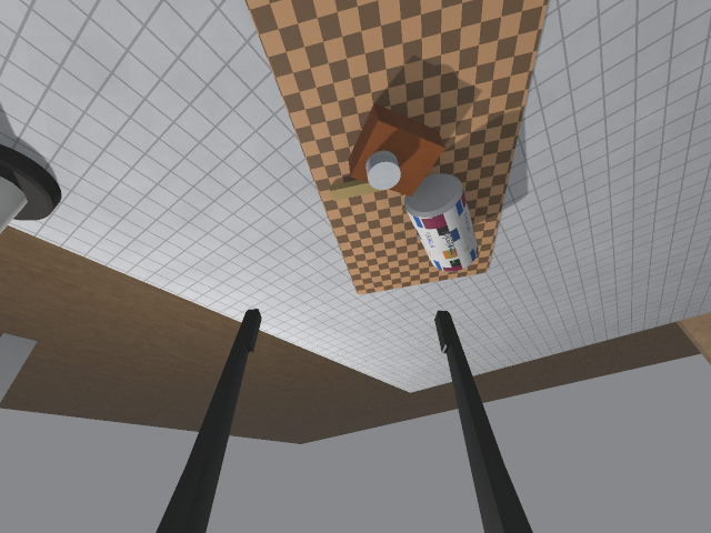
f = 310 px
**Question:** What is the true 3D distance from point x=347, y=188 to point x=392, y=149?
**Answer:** 7.9 centimetres.

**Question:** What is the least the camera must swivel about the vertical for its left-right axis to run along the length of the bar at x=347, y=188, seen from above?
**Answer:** 12°.

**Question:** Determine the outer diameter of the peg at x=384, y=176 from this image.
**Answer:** 3.2 centimetres.

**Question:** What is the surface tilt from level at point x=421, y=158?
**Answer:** 0°.

